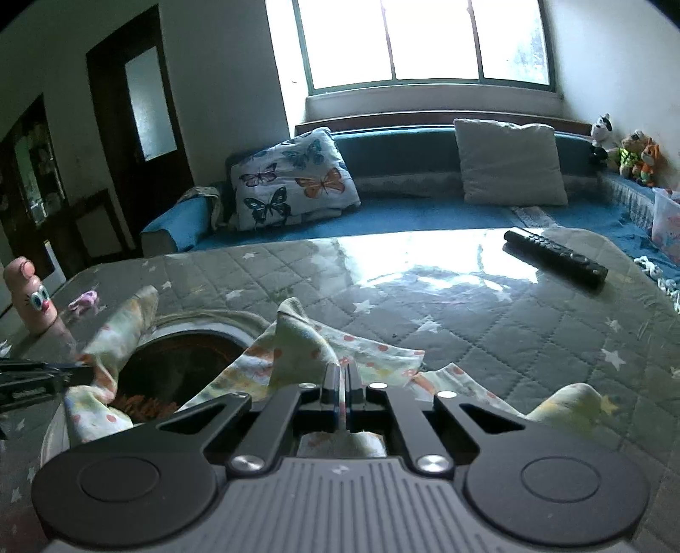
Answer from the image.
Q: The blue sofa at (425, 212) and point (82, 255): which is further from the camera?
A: Point (82, 255), I'd say.
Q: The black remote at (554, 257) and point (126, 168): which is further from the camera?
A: Point (126, 168), I'd say.
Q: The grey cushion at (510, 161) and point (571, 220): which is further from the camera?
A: The grey cushion at (510, 161), I'd say.
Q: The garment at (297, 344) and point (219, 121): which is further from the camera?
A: Point (219, 121), I'd say.
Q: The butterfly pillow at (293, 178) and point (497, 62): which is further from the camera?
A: Point (497, 62), I'd say.
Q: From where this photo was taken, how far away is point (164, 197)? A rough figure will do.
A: Around 229 cm.
